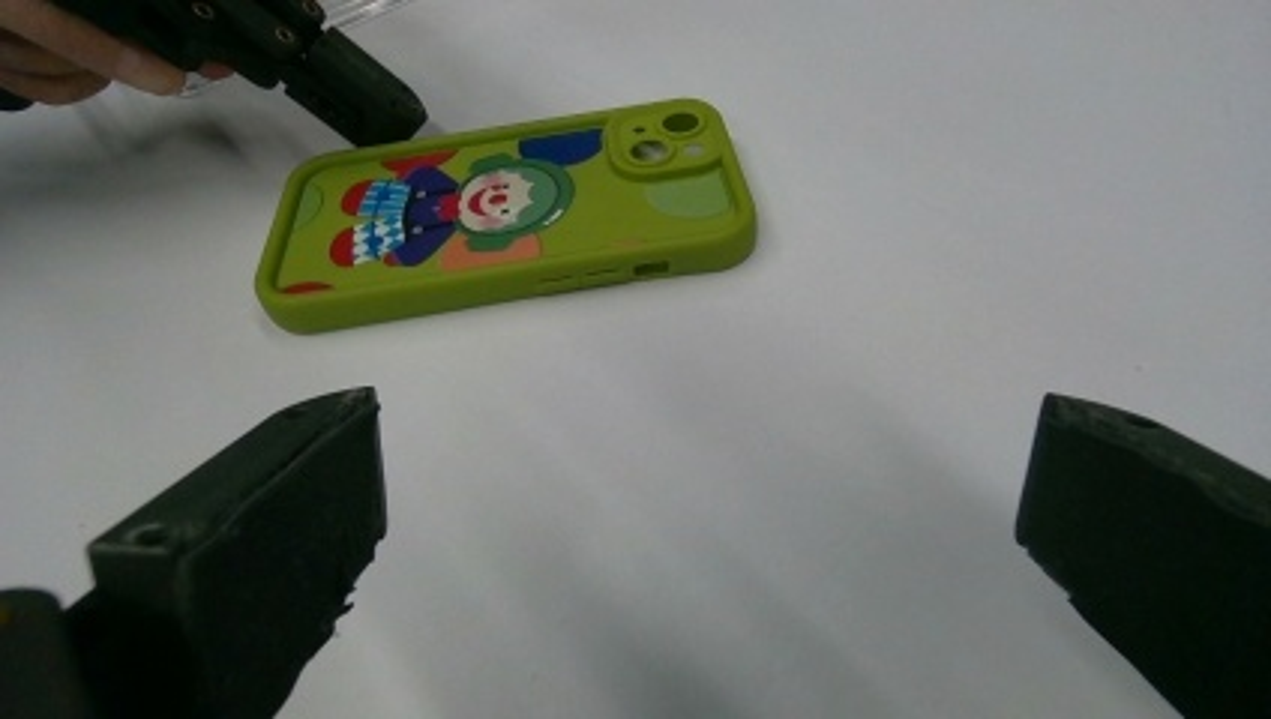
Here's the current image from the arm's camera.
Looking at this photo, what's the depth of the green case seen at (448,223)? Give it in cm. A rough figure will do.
20
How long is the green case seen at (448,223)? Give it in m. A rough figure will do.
0.15
